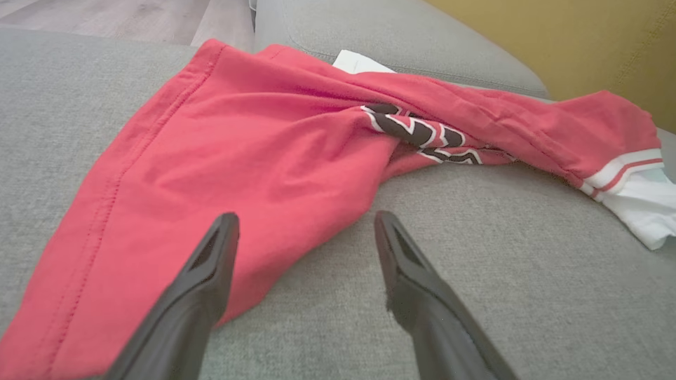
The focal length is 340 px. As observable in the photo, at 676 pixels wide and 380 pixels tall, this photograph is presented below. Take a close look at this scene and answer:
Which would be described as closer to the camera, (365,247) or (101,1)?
(365,247)

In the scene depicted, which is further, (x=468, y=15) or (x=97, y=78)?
(x=468, y=15)

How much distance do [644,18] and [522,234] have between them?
68.0cm

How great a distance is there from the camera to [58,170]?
0.526 feet

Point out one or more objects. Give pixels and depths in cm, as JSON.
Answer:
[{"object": "red hem", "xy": [92, 240], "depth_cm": 13.2}]

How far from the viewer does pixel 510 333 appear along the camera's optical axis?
15.9 centimetres

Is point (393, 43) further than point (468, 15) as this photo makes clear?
No

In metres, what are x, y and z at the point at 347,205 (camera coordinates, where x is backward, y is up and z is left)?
(-0.164, -0.007, -0.004)

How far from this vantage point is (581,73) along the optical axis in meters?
0.725

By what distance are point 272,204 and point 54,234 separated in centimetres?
9.3

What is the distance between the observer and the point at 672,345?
181 millimetres

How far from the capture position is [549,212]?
23.2 centimetres

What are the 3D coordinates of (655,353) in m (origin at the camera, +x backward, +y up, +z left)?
(-0.175, -0.081, -0.157)

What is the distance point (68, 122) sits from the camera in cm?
19.0

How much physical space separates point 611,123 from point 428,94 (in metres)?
0.160

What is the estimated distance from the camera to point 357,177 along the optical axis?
7.00 inches

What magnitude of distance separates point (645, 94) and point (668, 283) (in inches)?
25.55

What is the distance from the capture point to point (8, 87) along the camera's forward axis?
20.7 cm
